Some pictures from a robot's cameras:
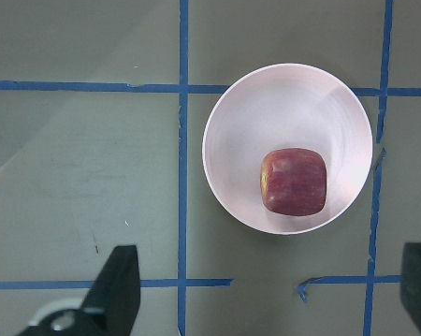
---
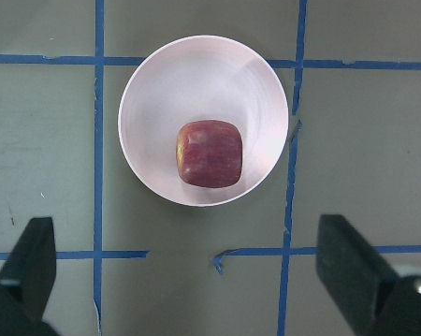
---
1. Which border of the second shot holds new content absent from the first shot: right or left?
right
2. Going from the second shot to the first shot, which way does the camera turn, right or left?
left
